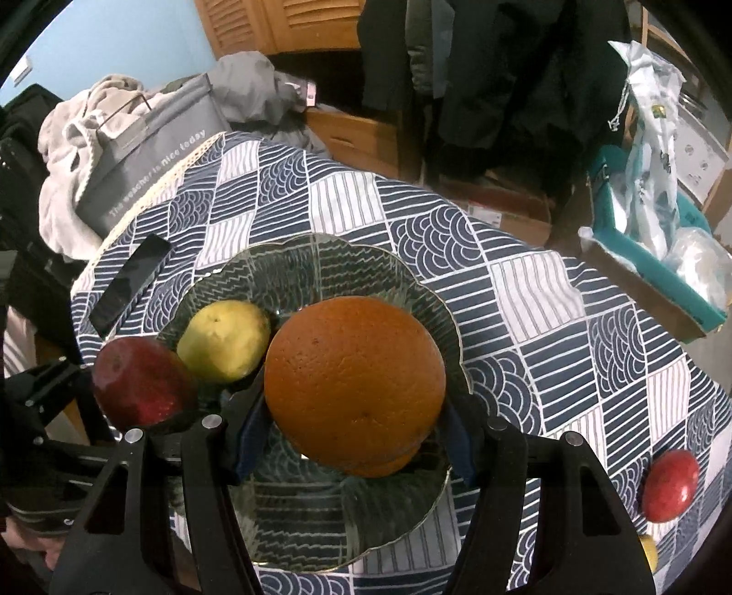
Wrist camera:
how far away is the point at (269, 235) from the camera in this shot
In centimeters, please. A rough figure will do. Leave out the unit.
28
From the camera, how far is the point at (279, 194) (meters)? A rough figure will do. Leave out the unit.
0.31
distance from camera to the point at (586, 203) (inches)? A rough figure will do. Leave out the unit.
13
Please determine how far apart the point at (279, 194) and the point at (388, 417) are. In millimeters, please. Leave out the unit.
297
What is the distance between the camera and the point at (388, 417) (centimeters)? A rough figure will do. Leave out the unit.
8
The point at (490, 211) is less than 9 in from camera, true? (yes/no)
No.
